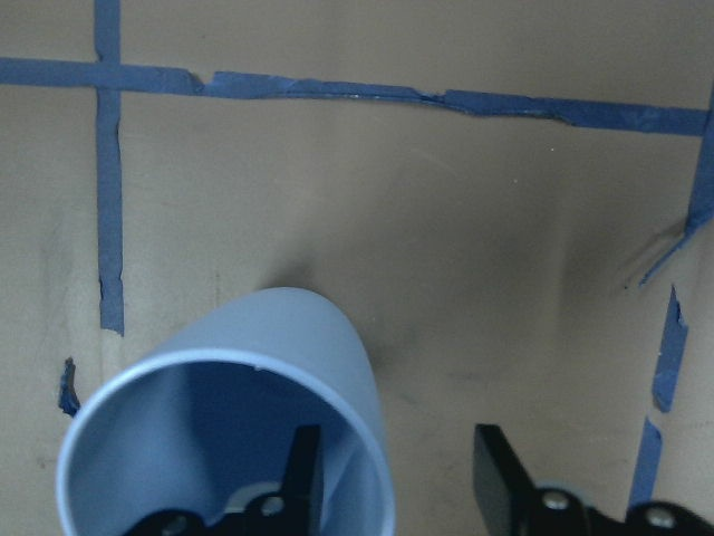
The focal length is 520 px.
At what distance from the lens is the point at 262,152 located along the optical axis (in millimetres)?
202

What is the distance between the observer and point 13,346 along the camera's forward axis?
22.2cm

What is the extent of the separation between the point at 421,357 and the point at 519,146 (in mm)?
94

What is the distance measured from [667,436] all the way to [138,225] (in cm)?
24.1

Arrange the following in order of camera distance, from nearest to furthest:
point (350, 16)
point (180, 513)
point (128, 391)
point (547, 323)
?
point (180, 513) < point (128, 391) < point (350, 16) < point (547, 323)

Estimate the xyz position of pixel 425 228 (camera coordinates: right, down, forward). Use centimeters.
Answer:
(2.5, -1.4, 20.7)

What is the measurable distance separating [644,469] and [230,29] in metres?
0.25

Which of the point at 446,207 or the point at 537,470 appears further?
the point at 537,470

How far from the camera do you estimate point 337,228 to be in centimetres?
20.7

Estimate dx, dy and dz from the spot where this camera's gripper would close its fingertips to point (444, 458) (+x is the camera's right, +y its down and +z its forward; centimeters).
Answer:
(2.5, 2.5, 6.8)

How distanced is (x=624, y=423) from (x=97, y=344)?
22.9 centimetres

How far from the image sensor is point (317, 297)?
0.20 metres

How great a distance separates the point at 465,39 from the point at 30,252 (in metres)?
0.19

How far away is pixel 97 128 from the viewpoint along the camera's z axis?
0.20m

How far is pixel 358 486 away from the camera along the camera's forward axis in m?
0.15

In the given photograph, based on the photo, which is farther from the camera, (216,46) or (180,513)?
(216,46)

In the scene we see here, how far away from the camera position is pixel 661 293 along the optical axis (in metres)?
0.21

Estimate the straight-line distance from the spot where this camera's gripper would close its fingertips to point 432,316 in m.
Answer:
0.07

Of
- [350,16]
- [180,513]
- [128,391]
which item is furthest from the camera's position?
[350,16]

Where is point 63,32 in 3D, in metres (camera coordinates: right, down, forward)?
(-0.114, -0.088, 0.195)

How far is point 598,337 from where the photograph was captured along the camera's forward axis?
0.21 metres

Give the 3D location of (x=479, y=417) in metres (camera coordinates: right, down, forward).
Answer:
(0.050, 0.066, 0.223)

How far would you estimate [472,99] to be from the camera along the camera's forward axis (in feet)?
0.64

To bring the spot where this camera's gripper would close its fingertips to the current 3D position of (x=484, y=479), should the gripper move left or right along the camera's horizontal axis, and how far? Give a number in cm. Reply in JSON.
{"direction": "right", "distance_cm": 2.0}

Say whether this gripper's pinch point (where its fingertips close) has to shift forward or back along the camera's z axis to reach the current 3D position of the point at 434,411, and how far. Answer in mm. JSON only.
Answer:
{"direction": "forward", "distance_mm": 63}

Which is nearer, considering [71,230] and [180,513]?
[180,513]

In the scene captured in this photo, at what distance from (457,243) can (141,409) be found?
0.13 metres
